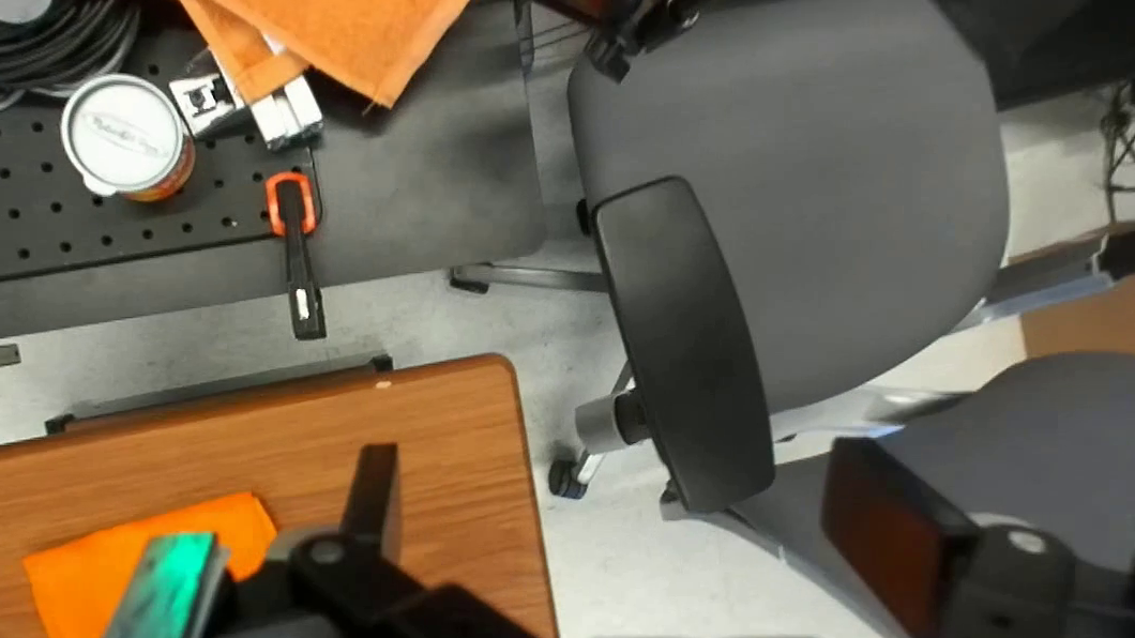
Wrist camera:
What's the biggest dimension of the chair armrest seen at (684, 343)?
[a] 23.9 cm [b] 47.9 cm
[a] 23.9 cm
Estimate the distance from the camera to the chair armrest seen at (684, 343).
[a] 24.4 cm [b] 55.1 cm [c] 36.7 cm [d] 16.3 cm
[b] 55.1 cm
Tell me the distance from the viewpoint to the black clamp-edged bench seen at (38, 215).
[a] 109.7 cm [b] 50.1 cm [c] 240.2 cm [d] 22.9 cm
[b] 50.1 cm
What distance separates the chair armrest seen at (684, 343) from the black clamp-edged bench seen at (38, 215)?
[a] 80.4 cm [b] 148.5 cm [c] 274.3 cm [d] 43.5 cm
[d] 43.5 cm
